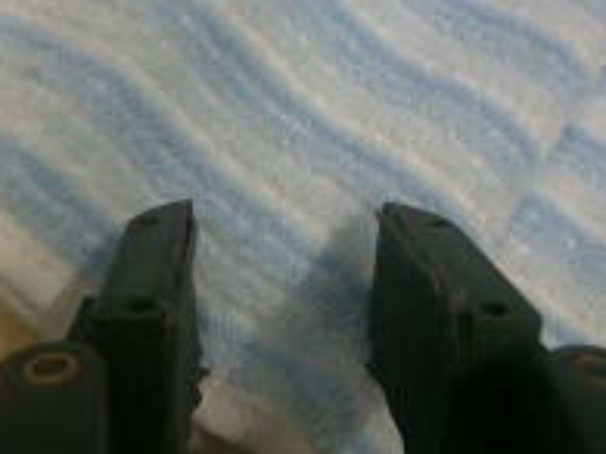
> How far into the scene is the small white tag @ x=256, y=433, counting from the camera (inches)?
Its depth is about 3.8 inches.
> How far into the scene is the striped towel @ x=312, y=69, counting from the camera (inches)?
Its depth is about 5.1 inches.
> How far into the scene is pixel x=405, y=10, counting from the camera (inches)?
Its depth is about 5.8 inches.
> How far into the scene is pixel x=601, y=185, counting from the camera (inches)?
Its depth is about 5.6 inches.
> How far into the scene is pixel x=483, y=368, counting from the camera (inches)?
Its depth is about 3.1 inches.
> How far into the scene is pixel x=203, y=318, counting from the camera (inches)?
Its depth is about 4.1 inches.
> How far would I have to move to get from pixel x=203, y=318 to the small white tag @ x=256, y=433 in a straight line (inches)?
Roughly 0.8 inches in a straight line.
